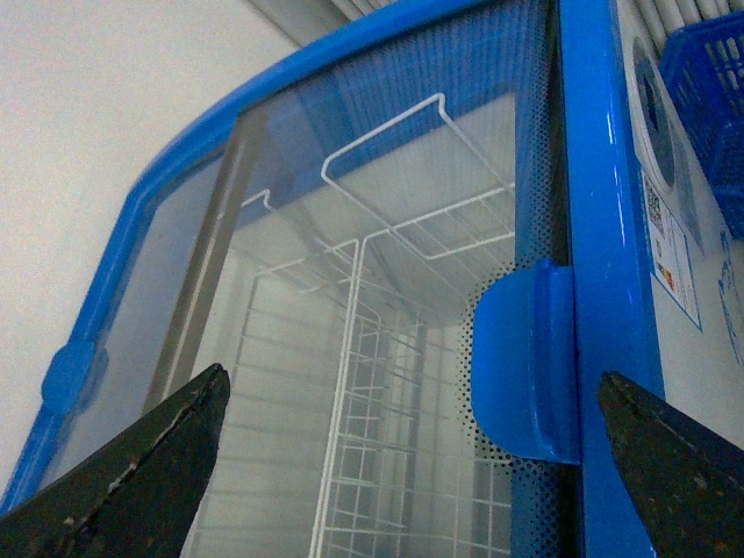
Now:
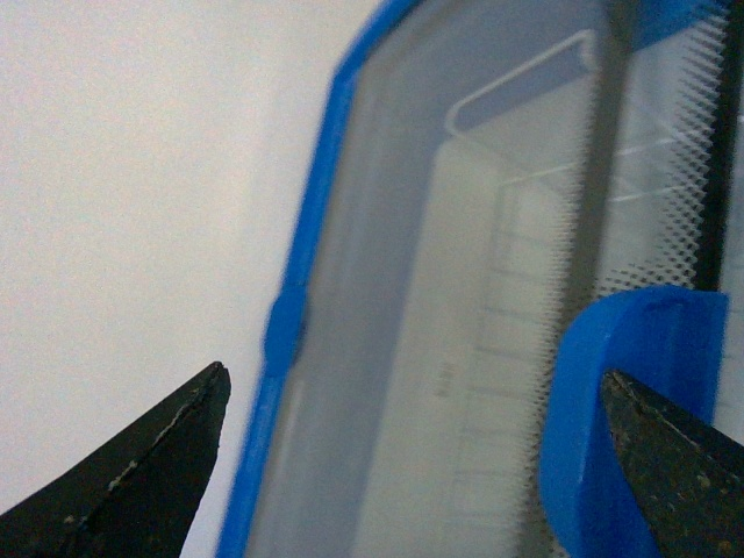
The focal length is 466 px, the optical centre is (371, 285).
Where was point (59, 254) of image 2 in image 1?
out of view
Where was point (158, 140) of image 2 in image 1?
out of view
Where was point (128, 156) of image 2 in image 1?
out of view
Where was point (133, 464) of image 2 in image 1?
on the gripper
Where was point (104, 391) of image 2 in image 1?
out of view
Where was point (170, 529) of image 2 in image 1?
on the gripper
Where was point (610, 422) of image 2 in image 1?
on the gripper
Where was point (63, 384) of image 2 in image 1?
out of view
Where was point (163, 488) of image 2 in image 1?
on the gripper
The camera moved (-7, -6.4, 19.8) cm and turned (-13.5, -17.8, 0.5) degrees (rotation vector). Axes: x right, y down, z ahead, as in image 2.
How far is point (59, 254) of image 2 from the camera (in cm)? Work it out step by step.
In image 1: out of view, so can't triangulate
Depth ~ 36.0 cm
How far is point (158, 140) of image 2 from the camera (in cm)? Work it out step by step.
In image 1: out of view, so can't triangulate
Depth ~ 40.0 cm
